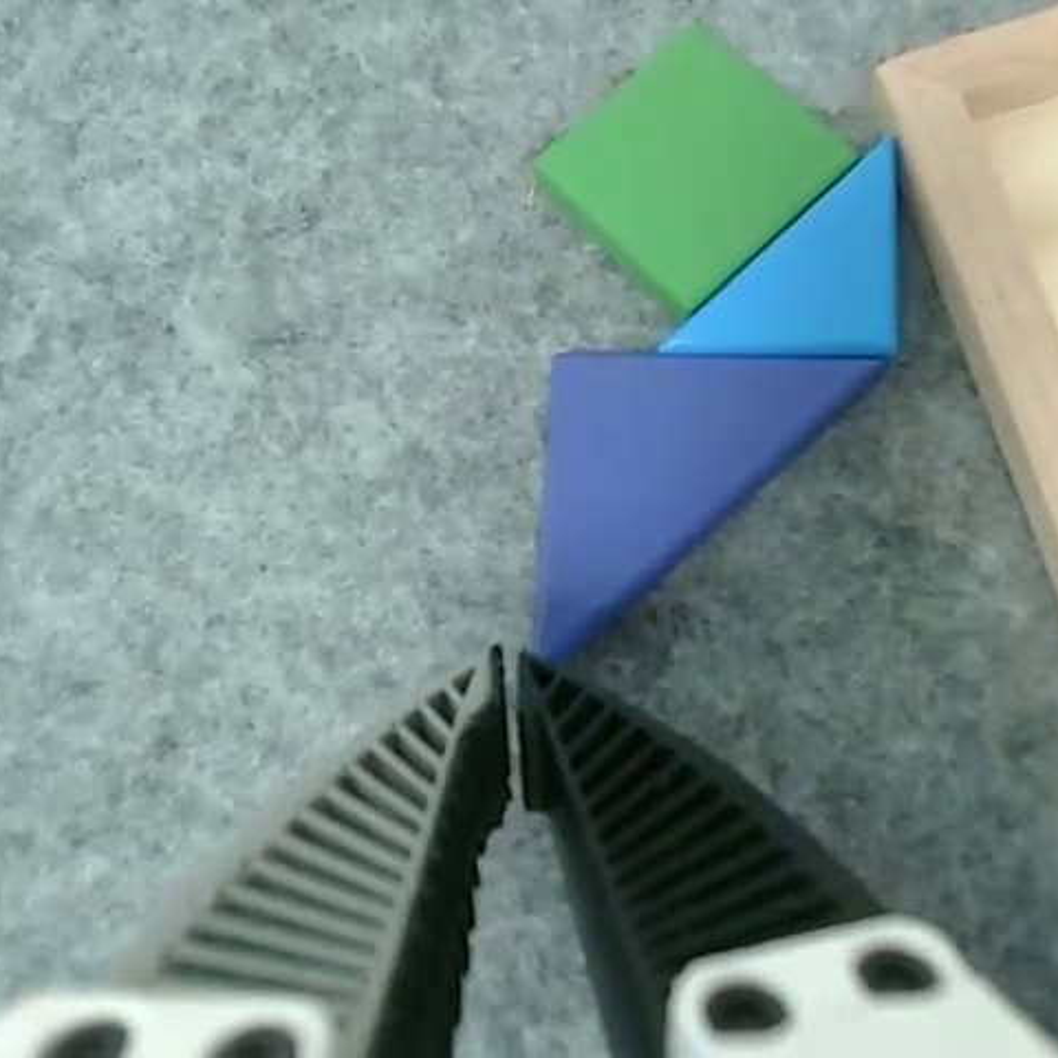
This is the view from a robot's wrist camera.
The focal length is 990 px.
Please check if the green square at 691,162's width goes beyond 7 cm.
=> no
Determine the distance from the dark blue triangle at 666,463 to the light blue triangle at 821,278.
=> 3.5 cm
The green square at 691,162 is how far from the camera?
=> 14.9 cm
